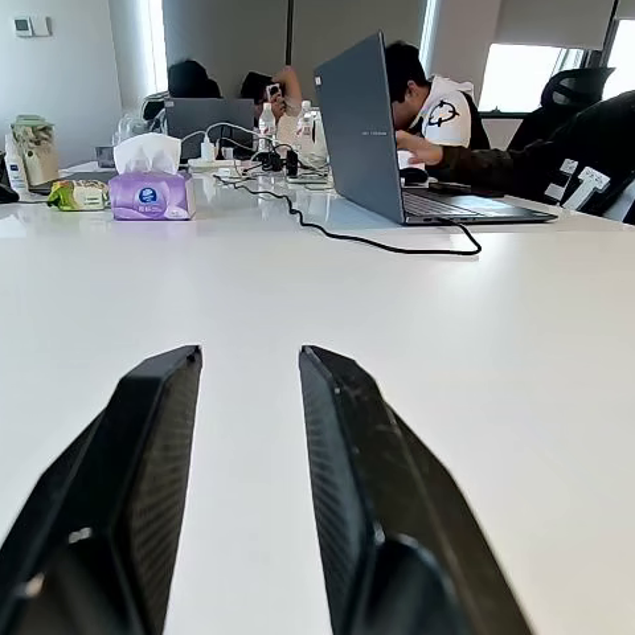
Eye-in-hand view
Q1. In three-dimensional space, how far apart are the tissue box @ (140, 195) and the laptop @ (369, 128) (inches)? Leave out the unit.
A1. 14.2

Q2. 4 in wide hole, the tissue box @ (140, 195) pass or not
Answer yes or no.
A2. yes

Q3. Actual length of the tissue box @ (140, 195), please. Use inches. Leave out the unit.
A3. 4.7

